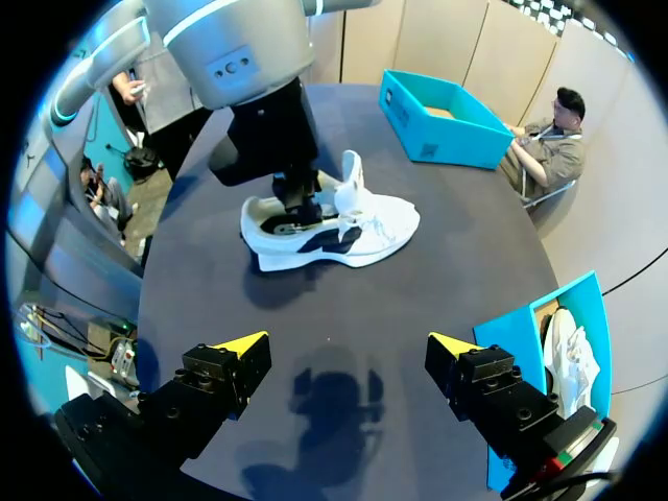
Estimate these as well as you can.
The z-distance from the camera to the surface at (344, 416) is 25.8 cm.
The surface at (349, 78) sits 149.3 cm from the camera.
Measured in 3D, the distance from the surface at (299, 283) to the surface at (416, 320) is 19.9 cm.
Between the surface at (416, 320) and the surface at (362, 116), the greater distance from the camera belongs to the surface at (362, 116).
The surface at (241, 431) and the surface at (425, 85) differ in depth, and the closer of them is the surface at (241, 431).
The distance between the lens and the surface at (299, 283) is 34.6 cm.
